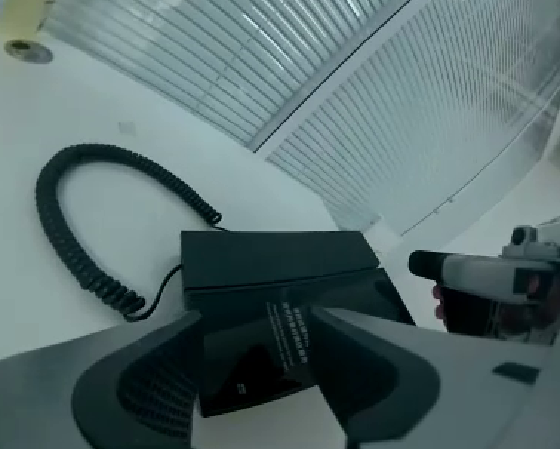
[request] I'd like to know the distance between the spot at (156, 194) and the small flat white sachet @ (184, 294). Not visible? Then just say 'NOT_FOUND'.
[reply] NOT_FOUND
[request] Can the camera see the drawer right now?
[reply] no
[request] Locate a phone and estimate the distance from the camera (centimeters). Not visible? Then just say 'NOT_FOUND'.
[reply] (274, 271), 15.8 cm
